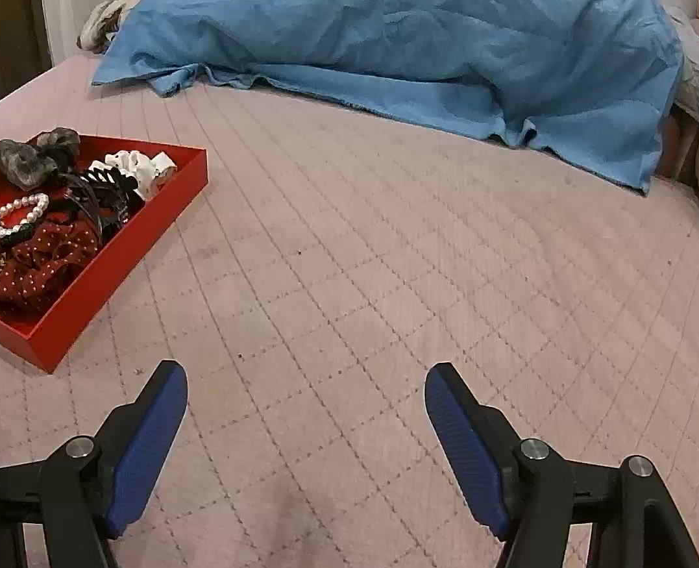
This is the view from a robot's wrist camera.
> Depth comparison between pixel 121,0 and pixel 524,157: which is farther? Answer in a sentence.
Looking at pixel 121,0 and pixel 524,157, the one further back is pixel 121,0.
> Depth comparison between pixel 41,200 and pixel 420,81: which is farther? Answer in a sentence.
Looking at pixel 41,200 and pixel 420,81, the one further back is pixel 420,81.
> Depth comparison between pixel 455,174 and pixel 84,551: which is farther? Answer in a sentence.
Looking at pixel 455,174 and pixel 84,551, the one further back is pixel 455,174.
> Find the depth of pixel 165,328. Measure in cm. Answer in a sentence.
Pixel 165,328 has a depth from the camera of 22.9cm.
> Using depth, how far is pixel 455,174 from pixel 41,200 (cm)? Answer in a sentence.
Measured point to point, pixel 455,174 and pixel 41,200 are 41.6cm apart.
> Measure pixel 524,157 to pixel 121,0, straight line. Measure in cm. Answer in a sentence.
Going straight from pixel 524,157 to pixel 121,0 covers 88.0cm.
> What is the direct line distance between pixel 420,81 and pixel 165,328 (cm)? Answer in a sentence.
As the crow flies, pixel 420,81 to pixel 165,328 is 49.2cm.
